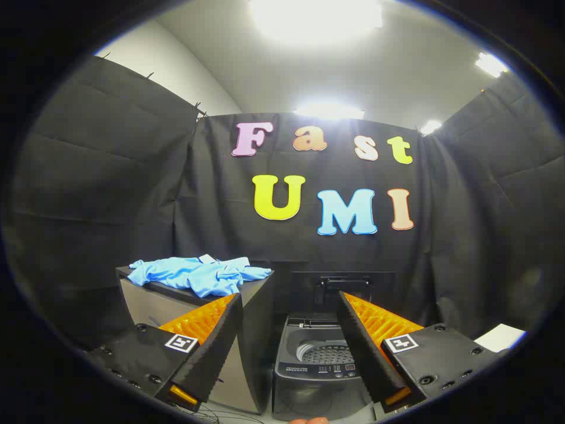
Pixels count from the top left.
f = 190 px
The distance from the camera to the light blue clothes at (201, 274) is 364 millimeters.
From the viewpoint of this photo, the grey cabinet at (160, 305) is 295 millimeters away.
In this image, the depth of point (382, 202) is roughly 1086 millimeters.
